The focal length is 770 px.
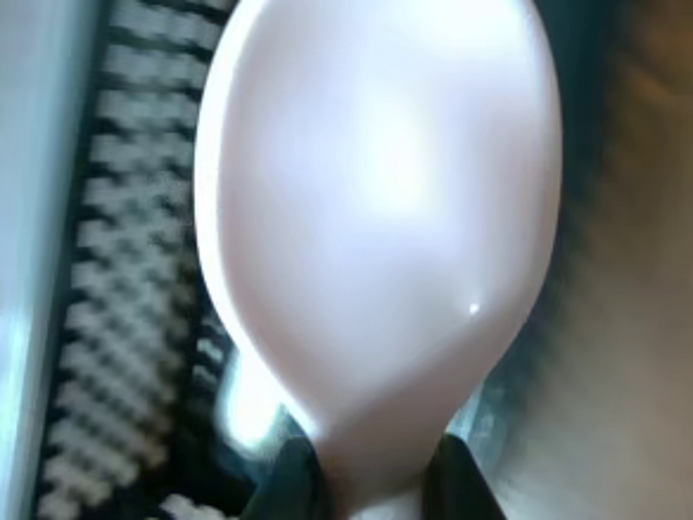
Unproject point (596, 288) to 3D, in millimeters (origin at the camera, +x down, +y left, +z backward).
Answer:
(9, -81, -246)

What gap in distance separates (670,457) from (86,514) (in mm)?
187

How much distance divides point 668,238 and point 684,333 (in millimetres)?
31

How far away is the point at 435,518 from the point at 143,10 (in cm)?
17.1

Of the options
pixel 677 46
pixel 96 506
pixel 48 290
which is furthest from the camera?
pixel 96 506

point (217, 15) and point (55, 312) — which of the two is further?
point (217, 15)

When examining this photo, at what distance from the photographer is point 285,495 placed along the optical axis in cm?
8.1

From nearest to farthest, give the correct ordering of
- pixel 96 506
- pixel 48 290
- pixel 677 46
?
pixel 48 290 < pixel 677 46 < pixel 96 506

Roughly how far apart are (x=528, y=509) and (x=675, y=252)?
0.101 meters

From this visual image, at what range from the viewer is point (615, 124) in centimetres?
23.5

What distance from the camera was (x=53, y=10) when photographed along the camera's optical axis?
0.287 metres

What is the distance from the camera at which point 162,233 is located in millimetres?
249

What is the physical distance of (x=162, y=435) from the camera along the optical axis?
0.284 meters

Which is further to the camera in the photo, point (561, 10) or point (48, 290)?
point (561, 10)

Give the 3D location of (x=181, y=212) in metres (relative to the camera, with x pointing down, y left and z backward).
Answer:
(-0.016, 0.055, -0.258)

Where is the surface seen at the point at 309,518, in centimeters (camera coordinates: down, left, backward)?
(2.5, 0.4, -7.7)

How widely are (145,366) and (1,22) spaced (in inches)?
5.83

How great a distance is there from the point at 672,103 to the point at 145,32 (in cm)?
15.6

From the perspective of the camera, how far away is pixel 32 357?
207 millimetres

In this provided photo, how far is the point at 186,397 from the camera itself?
29.0 cm

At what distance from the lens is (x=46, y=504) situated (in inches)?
9.01

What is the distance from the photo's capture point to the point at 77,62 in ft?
0.620

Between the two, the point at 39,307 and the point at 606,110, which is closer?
the point at 39,307
